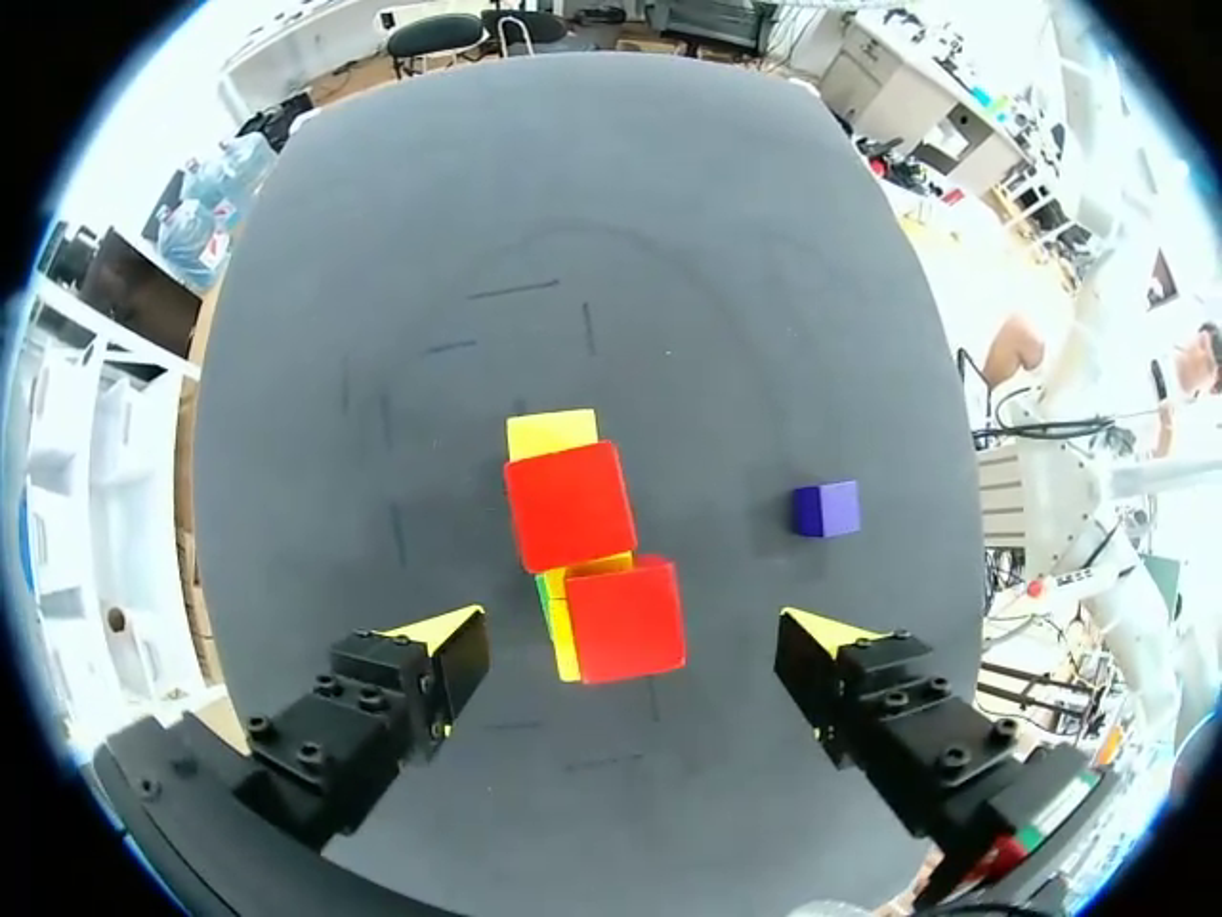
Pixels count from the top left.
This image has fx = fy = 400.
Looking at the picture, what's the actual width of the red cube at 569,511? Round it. ~3 cm.
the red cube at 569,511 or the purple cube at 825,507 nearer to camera The red cube.
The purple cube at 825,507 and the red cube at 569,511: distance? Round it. ~17 cm.
